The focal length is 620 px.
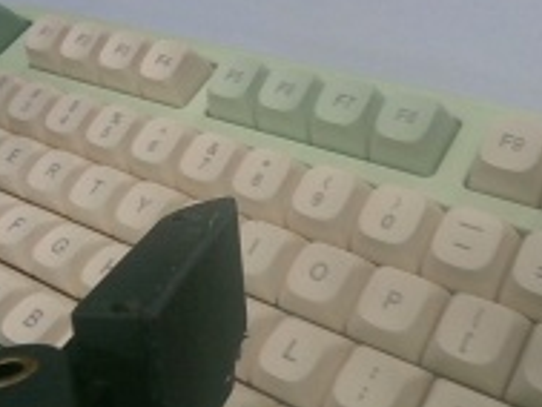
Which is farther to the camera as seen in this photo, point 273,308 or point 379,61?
point 379,61

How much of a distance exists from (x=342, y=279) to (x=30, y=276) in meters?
0.091

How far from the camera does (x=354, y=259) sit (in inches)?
5.50

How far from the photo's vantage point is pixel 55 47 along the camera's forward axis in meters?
0.231

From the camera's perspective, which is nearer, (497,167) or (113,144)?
(497,167)

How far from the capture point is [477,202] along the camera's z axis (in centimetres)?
14.2

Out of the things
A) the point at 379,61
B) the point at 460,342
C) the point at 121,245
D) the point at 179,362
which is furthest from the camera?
the point at 379,61

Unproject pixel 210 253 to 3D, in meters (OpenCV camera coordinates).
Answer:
(-0.008, 0.007, 0.086)

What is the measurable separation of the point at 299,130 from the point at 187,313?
0.336ft

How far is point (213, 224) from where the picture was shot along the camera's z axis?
3.54 inches

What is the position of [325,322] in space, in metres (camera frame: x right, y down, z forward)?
(0.012, 0.026, 0.137)

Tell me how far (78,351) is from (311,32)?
20.9cm

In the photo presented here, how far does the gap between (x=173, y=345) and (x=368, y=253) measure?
0.251 ft

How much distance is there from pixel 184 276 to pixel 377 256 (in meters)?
0.072

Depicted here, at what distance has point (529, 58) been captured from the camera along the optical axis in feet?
0.691

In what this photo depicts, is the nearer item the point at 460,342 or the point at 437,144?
the point at 460,342

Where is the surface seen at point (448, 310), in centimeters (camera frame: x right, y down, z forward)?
(3.7, 2.2, 12.4)

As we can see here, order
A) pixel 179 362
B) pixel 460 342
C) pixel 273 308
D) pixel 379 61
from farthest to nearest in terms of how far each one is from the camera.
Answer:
pixel 379 61
pixel 273 308
pixel 460 342
pixel 179 362

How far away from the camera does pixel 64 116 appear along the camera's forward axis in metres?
0.206

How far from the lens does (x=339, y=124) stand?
0.162 meters

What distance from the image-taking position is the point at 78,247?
0.172 m

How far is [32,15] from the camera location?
0.870ft
